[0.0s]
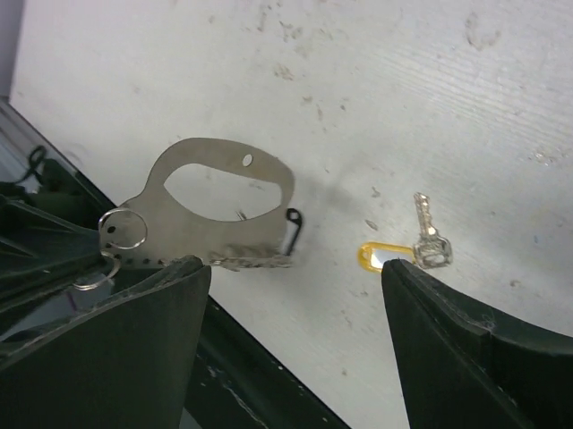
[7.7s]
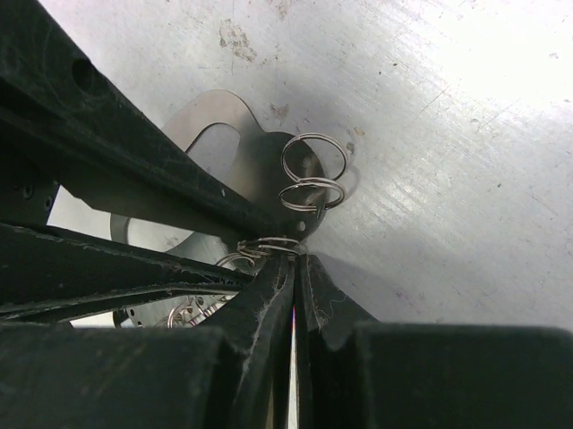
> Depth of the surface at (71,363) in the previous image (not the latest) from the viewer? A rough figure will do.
Roughly 6 cm from the viewpoint.
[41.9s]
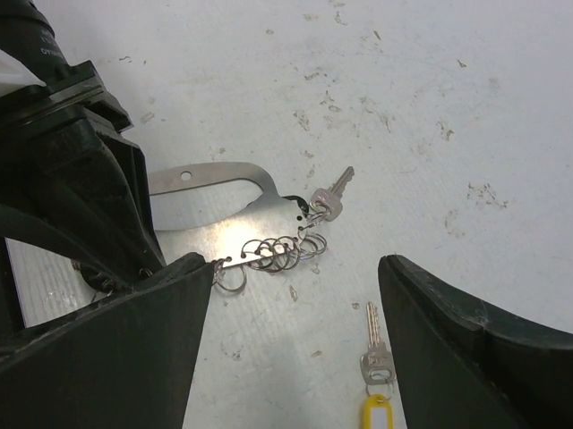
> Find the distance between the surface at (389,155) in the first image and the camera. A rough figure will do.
The camera is 28 cm from the surface at (389,155) in the first image.
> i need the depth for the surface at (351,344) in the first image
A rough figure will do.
It's about 31 cm away.
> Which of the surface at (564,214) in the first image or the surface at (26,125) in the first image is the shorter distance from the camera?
The surface at (564,214) in the first image is closer to the camera.
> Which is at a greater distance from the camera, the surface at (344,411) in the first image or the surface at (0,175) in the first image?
It would be the surface at (0,175) in the first image.
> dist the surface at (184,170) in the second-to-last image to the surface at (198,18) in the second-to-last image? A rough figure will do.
That's roughly 9 cm.
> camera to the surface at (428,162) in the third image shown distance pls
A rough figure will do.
Depth: 33 cm.
